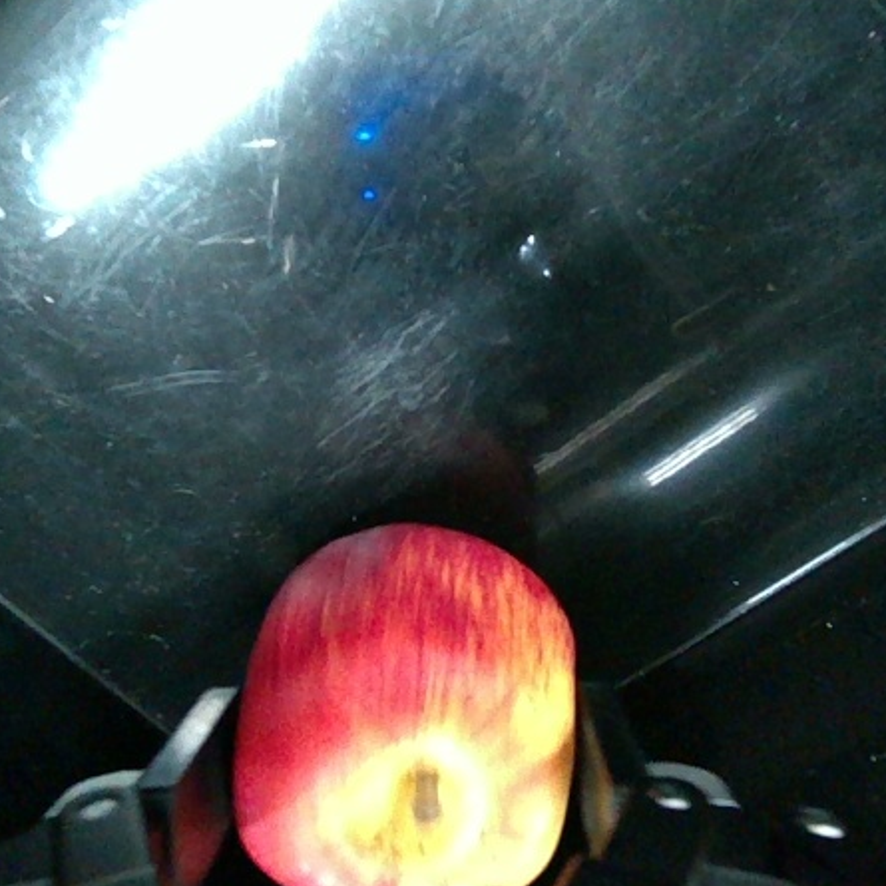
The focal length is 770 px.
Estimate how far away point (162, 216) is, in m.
0.15
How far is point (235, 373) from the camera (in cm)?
16.6
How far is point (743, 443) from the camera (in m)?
0.18
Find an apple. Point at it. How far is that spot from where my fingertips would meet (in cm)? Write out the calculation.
Where the fingertips would meet: pixel (411, 718), depth ~ 16.4 cm
Apple: pixel (403, 765), depth ~ 12.5 cm
Ahead = object depth - fingertip depth = 12.5 - 16.4 = -3.9 cm
Right of the fingertips ~ 0.1 cm
Down from the fingertips ~ -0.7 cm
Distance = sqrt(ahead**2 + right**2 + down**2) = sqrt((-3.9)**2 + 0.1**2 + (-0.7)**2) = 4.0 cm
